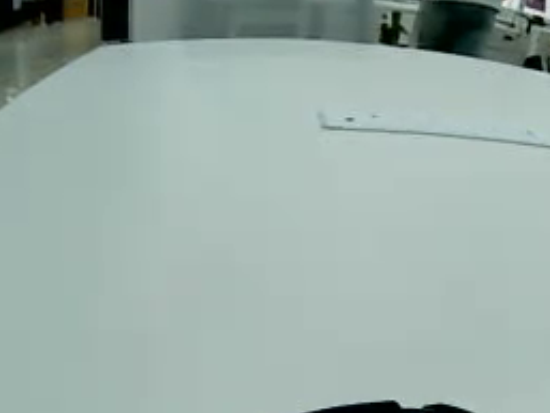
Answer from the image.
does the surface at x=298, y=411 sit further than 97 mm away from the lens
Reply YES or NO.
YES.
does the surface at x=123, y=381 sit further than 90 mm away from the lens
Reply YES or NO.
YES.
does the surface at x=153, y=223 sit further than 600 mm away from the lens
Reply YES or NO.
NO.
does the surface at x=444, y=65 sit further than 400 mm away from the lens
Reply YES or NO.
YES.
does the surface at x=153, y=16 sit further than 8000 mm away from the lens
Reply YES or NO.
NO.
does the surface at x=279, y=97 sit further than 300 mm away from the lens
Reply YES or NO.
YES.
